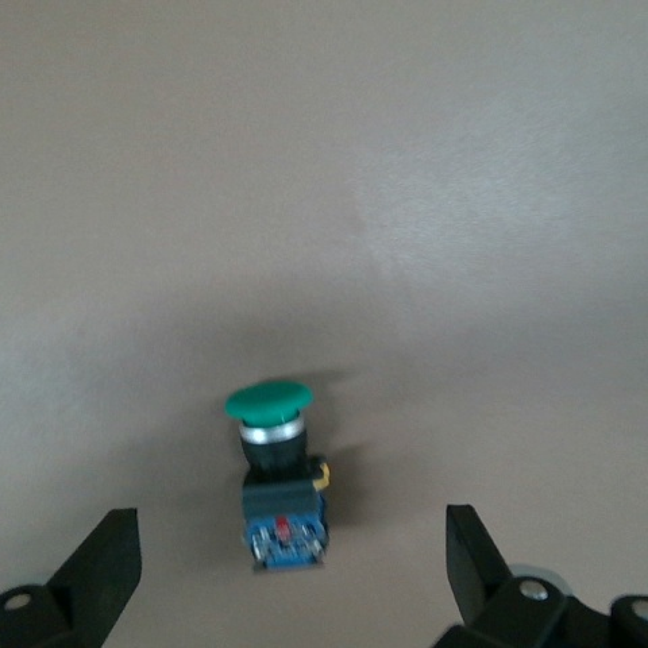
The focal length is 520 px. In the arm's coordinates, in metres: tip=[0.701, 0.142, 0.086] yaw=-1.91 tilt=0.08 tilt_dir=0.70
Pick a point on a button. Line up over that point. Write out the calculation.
Button: pixel (278, 474)
Where the gripper would land: (315, 436)
Gap right in the image ≈ -0.015 m
Gap up in the image ≈ -0.012 m
Image right, in the arm's axes = (cos(yaw), sin(yaw)) = (cos(-1.91), sin(-1.91)) = (-0.333, -0.943)
Image up, in the arm's axes = (-sin(yaw), cos(yaw)) = (0.943, -0.333)
Move = gap right · image right + gap up · image up = -0.015 · (-0.333, -0.943) + (-0.012) · (0.943, -0.333) = (-0.006, 0.018) m
Goal = tip + move = (0.701, 0.142) + (-0.006, 0.018) = (0.695, 0.160) m
Distance to move = √((-0.006)² + 0.018²) = 0.019 m
Lined up to begin with (within 0.02 m)? 0.019 < 0.02, so yes
